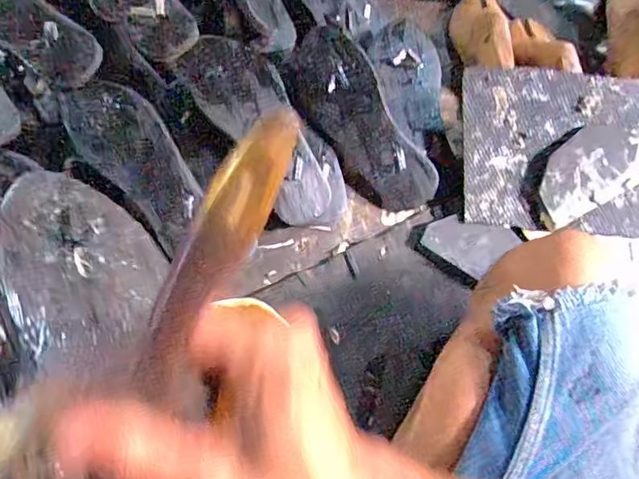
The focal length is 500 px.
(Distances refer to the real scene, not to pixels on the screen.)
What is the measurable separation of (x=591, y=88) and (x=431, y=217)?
235mm

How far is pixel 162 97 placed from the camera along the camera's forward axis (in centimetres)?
56.7

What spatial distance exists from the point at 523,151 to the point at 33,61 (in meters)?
0.581

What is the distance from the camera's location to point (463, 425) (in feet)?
1.281

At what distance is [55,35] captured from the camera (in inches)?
22.23

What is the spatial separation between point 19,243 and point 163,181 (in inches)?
12.25

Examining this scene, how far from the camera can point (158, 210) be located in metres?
0.560

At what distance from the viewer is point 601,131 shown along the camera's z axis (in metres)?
0.575

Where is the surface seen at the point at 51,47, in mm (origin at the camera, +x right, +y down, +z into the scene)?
(-306, -219, 568)

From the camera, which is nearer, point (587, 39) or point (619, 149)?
point (619, 149)

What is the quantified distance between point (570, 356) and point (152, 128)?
1.556 ft

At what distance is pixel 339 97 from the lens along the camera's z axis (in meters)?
0.601

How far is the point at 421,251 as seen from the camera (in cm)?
57.8

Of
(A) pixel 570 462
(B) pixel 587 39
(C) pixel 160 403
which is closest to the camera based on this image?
(C) pixel 160 403

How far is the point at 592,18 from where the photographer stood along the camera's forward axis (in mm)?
726

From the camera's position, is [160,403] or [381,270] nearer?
[160,403]

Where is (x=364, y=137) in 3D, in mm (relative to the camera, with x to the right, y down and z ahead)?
(54, -123, 603)

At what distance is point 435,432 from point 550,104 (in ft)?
1.317

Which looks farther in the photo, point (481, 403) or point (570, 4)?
point (570, 4)

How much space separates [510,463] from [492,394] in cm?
5.0

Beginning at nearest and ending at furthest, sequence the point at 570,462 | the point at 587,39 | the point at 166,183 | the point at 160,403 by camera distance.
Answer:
the point at 160,403 → the point at 570,462 → the point at 166,183 → the point at 587,39

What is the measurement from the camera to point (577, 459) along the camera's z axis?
1.179 ft

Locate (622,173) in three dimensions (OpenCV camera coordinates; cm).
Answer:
(34.4, -7.4, 56.6)
